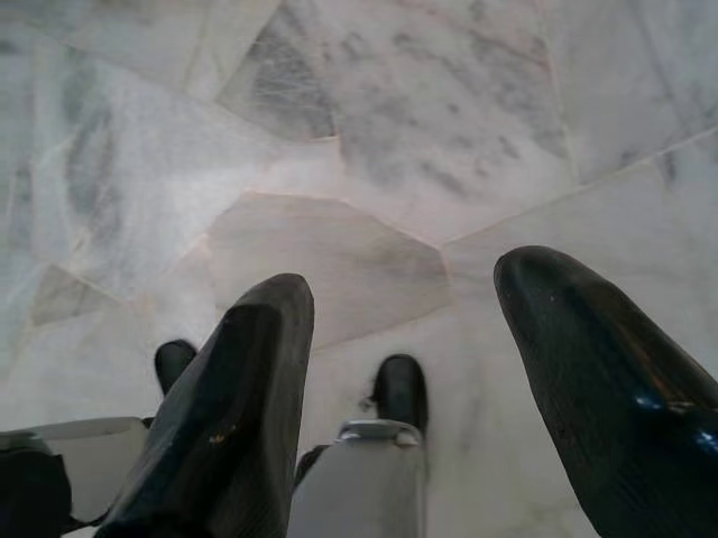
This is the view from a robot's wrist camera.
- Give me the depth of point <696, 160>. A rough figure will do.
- Roughly 62 cm.
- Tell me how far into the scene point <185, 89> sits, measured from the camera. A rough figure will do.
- Roughly 68 cm.
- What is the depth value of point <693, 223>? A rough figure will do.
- Roughly 62 cm.
